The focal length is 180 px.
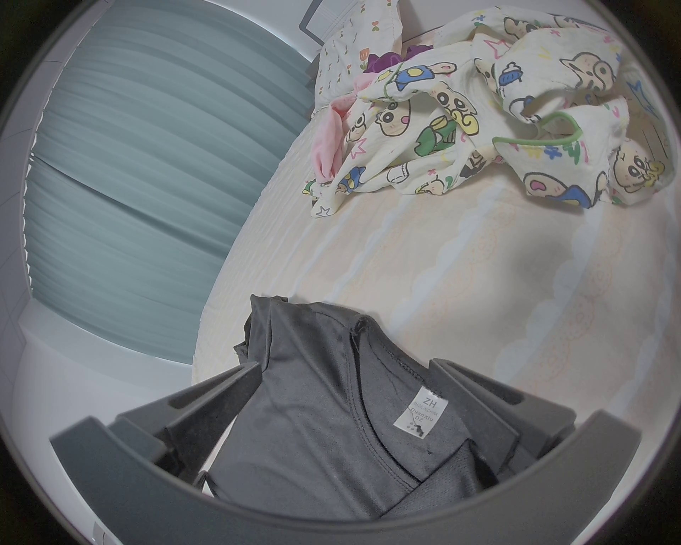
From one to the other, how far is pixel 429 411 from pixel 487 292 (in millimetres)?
83

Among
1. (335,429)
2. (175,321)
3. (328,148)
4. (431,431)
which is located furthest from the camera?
(175,321)

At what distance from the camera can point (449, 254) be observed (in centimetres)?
12.5

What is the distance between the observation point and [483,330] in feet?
0.302

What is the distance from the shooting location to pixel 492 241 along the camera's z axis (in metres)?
0.103

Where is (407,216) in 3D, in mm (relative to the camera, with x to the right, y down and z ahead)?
(64, -53, 166)

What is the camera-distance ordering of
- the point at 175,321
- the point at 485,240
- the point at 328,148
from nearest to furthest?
1. the point at 485,240
2. the point at 328,148
3. the point at 175,321

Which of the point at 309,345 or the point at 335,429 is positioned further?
the point at 309,345

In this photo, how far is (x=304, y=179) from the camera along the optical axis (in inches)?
17.54

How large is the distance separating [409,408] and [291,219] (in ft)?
1.272

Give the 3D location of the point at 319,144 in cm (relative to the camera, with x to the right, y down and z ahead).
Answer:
(-2.6, -16.4, 20.6)

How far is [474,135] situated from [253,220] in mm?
885

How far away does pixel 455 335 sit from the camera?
4.06 inches

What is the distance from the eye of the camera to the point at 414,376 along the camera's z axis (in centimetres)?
10.8

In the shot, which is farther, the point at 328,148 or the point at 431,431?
the point at 328,148

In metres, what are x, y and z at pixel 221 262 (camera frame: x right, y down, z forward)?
(-1.004, -0.082, 1.389)

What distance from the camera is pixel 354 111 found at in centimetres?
17.3

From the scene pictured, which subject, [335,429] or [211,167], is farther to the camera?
[211,167]

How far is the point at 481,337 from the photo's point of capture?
0.091m

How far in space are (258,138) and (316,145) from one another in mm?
1262

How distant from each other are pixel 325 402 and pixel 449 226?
186 millimetres

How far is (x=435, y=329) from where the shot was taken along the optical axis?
11.4cm

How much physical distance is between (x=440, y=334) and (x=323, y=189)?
0.225 meters
